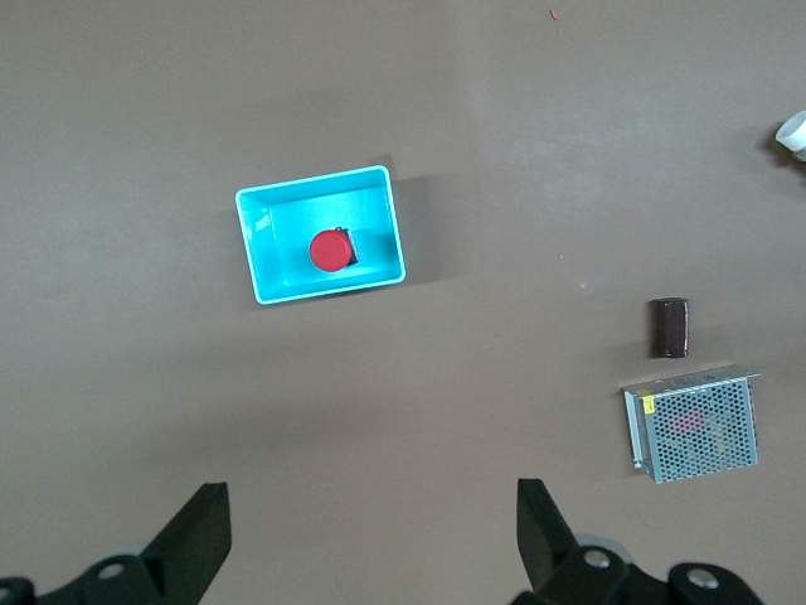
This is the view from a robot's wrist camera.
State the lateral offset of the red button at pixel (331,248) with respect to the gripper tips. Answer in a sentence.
Measured left/right from the fingertips, the red button at pixel (331,248) sits 0.059 metres left.
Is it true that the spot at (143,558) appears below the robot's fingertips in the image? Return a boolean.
True.
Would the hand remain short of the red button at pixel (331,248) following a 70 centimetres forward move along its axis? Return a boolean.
false
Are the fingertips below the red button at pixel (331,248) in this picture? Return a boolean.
True.
